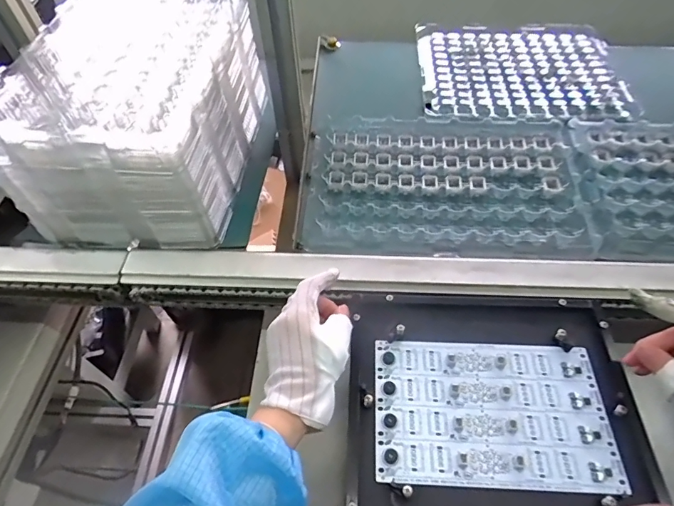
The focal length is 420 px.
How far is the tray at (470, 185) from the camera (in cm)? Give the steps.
Endpoints: (315, 222), (587, 225)
Actual size ~ 34.6 cm
Apparent size = sqrt((587 - 315)**2 + (225 - 222)**2) = 272 px
Distance from the camera = focal length * actual size / apparent size = 420 * 34.6 / 272 = 53.4 cm
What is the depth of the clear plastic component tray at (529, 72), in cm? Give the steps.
Endpoints: (421, 87), (629, 89)
Actual size ~ 33.7 cm
Apparent size = sqrt((629 - 421)**2 + (89 - 87)**2) = 208 px
Distance from the camera = focal length * actual size / apparent size = 420 * 33.7 / 208 = 68.0 cm
